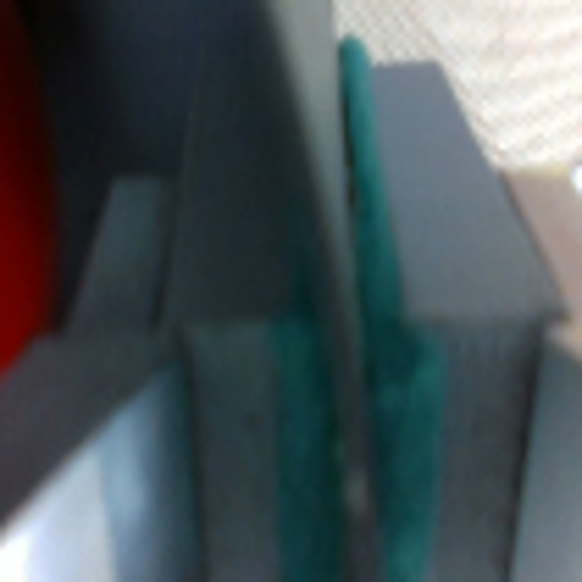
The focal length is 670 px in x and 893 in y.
point column 568, row 157 / point column 529, row 91 distance (centimeters) = 2
point column 412, row 2 / point column 407, row 41 distance (centimeters) = 1
point column 512, row 91 / point column 357, row 24 distance (centimeters) = 5
point column 512, row 91 z-depth (centimeters) = 22
depth to point column 357, row 24 (centimeters) = 21
measured depth of point column 407, row 41 (centimeters) = 21
lens-to-point column 568, row 157 distance (centimeters) = 23
point column 412, row 2 range from camera (centimeters) = 21
